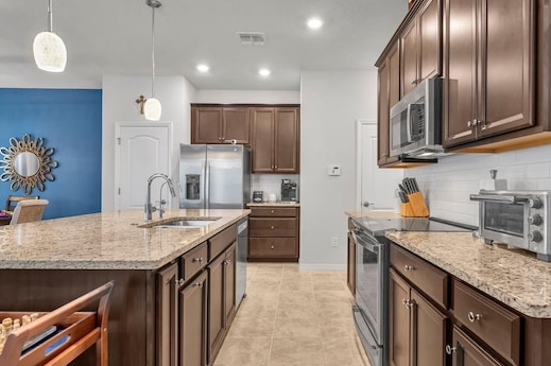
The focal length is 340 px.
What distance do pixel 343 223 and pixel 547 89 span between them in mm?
3667

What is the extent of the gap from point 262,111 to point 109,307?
4604 millimetres

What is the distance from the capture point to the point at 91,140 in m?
6.15

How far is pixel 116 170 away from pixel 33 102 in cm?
229

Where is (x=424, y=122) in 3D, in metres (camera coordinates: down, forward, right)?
(-0.37, 1.97, 0.90)

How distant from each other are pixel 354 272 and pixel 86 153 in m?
5.21

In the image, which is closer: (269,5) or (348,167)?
(269,5)

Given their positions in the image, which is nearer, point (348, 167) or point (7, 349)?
point (7, 349)

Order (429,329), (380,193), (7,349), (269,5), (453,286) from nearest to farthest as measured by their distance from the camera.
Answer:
1. (7,349)
2. (453,286)
3. (429,329)
4. (269,5)
5. (380,193)

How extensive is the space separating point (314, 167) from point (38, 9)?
3.40m

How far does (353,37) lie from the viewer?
3.69 metres

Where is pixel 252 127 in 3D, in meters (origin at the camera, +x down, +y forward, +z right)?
(-0.91, 5.57, -0.37)

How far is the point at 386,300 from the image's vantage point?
1.96 meters

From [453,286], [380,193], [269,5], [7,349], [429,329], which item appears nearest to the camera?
[7,349]

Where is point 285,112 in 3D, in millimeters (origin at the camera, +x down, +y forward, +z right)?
(-1148, 5527, 171)

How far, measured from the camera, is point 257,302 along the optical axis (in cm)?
341

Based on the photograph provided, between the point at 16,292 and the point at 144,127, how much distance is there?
14.0 ft

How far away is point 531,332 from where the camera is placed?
754 millimetres

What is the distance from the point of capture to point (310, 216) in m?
4.71

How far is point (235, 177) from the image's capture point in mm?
5097

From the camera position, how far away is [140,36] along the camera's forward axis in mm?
3887

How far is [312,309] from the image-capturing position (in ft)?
10.5
